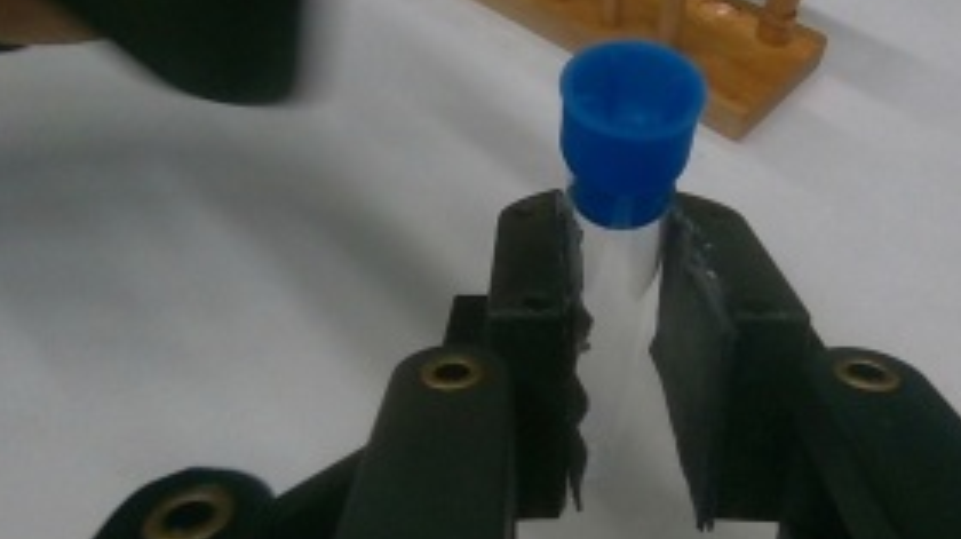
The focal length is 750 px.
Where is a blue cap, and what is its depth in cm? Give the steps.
Location: (633, 128)
Opposite edges: (561, 135), (691, 135)
Apparent span = 691 - 561 = 130 px
Actual span ~ 1.2 cm
Depth = focal length * actual span / apparent span = 750 * 1.2 / 130 = 6.9 cm
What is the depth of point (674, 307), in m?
0.092
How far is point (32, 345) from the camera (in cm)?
23.3
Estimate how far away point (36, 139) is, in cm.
29.3
